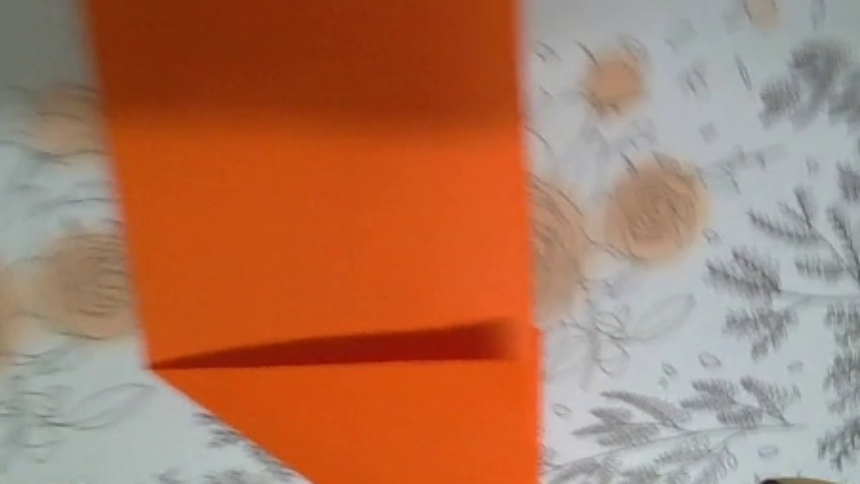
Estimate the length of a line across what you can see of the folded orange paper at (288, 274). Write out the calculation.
True size ~ 10.0 cm
Endpoints: (133, 283), (531, 261)
Apparent size = sqrt((531 - 133)**2 + (283 - 261)**2) = 399 px
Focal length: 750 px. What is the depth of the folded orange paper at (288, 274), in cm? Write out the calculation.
Distance = focal length * true size / apparent size = 750 * 10.0 / 399 = 18.8 cm
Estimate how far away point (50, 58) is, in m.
0.172
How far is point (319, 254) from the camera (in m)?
0.186
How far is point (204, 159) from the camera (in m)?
0.179
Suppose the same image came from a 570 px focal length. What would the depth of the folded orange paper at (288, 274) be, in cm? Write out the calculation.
Distance = focal length * true size / apparent size = 570 * 10.0 / 399 = 14.3 cm
